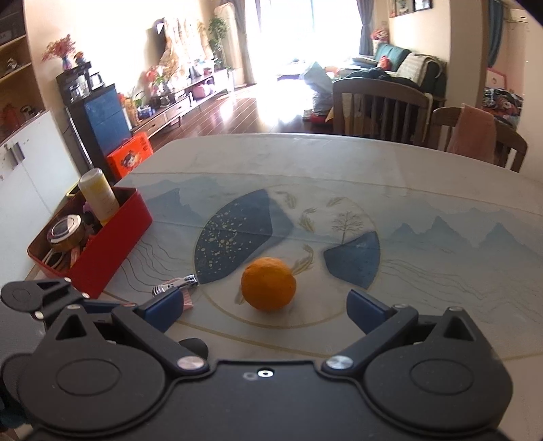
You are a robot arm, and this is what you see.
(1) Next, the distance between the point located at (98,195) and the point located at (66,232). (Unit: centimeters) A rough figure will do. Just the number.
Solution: 10
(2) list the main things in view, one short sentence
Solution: A table with a round orange object and a red box of items on it, wooden chairs, a cabinet, and black gripper parts in the foreground.
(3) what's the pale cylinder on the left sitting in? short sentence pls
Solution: It's sitting in the red box.
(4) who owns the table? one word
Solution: Unknown
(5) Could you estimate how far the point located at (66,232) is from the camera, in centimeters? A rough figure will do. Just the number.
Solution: 32
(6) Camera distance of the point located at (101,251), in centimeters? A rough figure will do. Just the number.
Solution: 29
